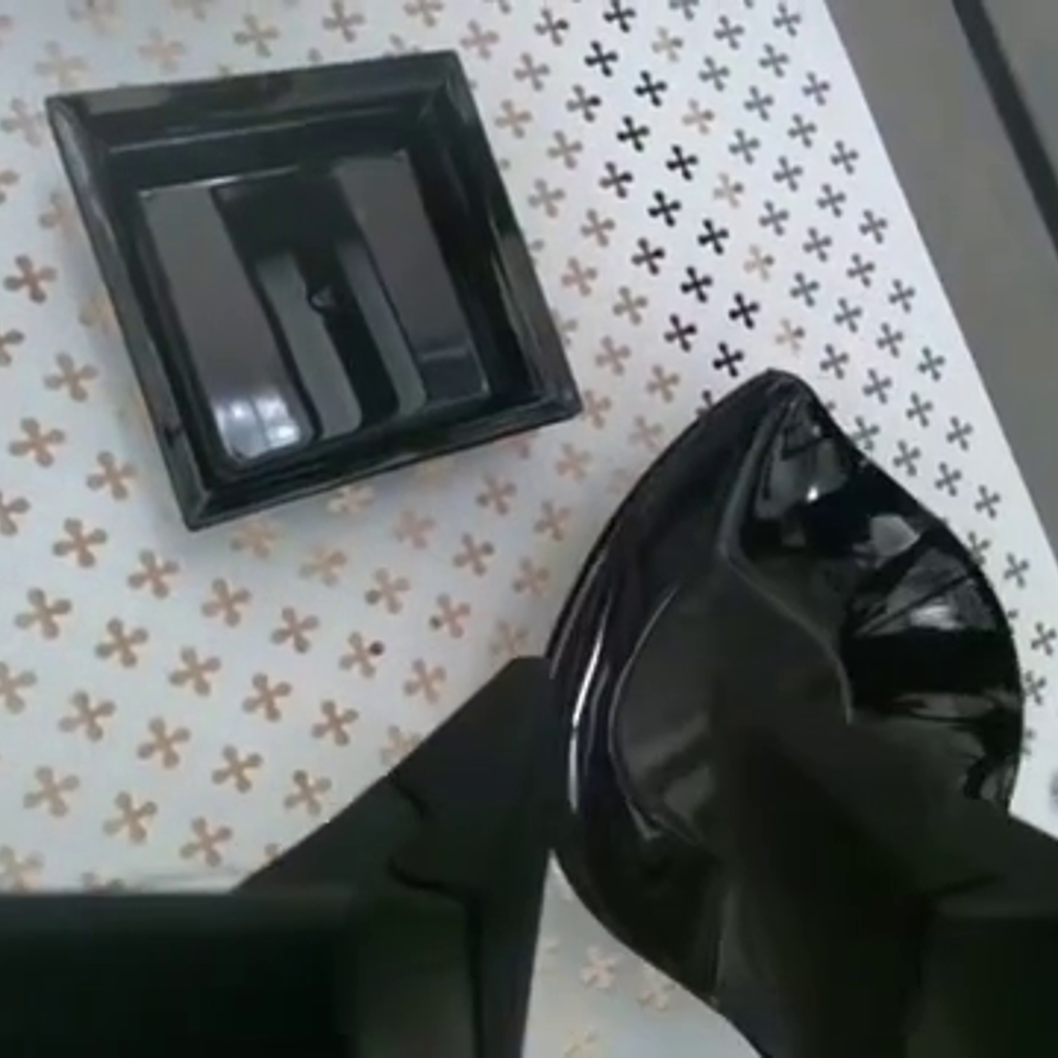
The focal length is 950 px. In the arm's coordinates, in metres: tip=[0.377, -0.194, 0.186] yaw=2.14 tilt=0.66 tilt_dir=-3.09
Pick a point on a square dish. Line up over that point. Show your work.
Square dish: at (307, 280)
Where the gripper would land: (559, 704)
Offset right in the picture ≈ -0.036 m
Offset up in the picture ≈ 0.065 m
Picture right, in the arm's axes = (cos(yaw), sin(yaw)) = (cos(2.14), sin(2.14)) = (-0.539, 0.842)
Picture up, in the arm's axes = (-sin(yaw), cos(yaw)) = (-0.842, -0.539)
Move = offset right × picture right + offset up × picture up = -0.036 × (-0.539, 0.842) + 0.065 × (-0.842, -0.539) = (-0.035, -0.065) m
Target = tip + move = (0.377, -0.194) + (-0.035, -0.065) = (0.342, -0.259) m
Length of the move = √((-0.035)² + (-0.065)²) = 0.074 m
Lined up before the move (within 0.02 m)? 0.074 ≥ 0.02, so no
